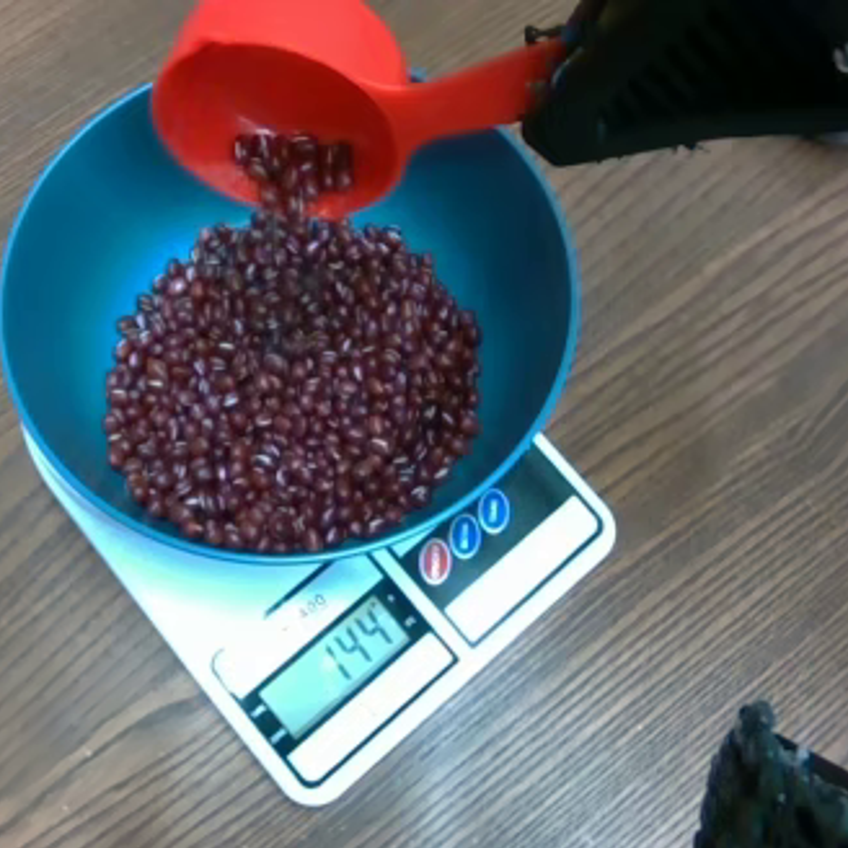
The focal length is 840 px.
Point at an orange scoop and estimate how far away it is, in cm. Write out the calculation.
Pixel: (285, 65)
Opposite edges: (159, 75), (474, 131)
Size in the image = sqrt((474 - 159)**2 + (131 - 75)**2) = 320 px
Actual size ~ 7.5 cm
Depth = focal length * actual size / size in the image = 840 * 7.5 / 320 = 19.7 cm
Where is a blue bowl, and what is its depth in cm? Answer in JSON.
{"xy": [115, 215], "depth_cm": 29.1}
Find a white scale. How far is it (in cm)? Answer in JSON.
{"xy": [327, 650], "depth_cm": 29.2}
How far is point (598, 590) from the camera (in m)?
0.31
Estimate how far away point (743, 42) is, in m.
0.16
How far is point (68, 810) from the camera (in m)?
0.29
